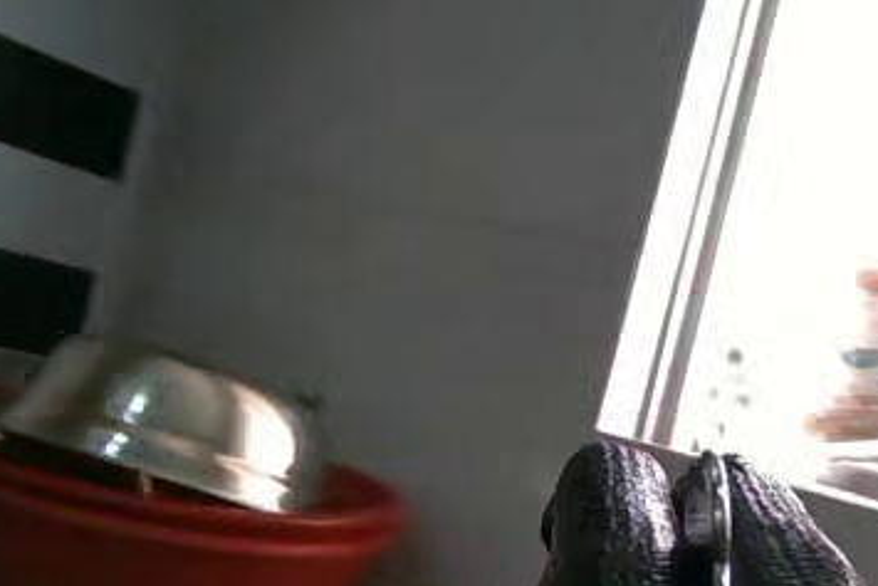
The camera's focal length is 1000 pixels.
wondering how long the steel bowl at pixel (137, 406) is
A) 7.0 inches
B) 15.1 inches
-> A) 7.0 inches
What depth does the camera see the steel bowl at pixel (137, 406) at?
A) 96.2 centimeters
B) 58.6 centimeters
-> B) 58.6 centimeters
